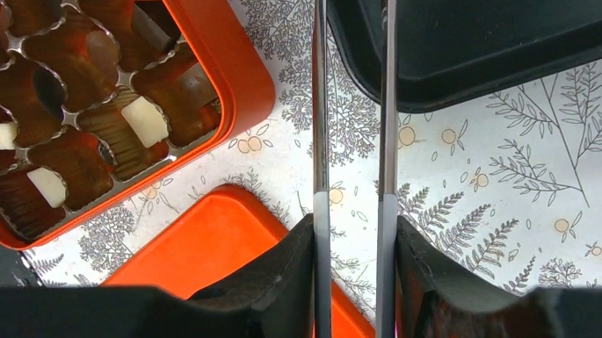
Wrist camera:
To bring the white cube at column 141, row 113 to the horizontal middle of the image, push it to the right.
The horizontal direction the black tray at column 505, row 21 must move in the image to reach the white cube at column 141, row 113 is left.
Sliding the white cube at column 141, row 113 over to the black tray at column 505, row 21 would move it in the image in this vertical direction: up.
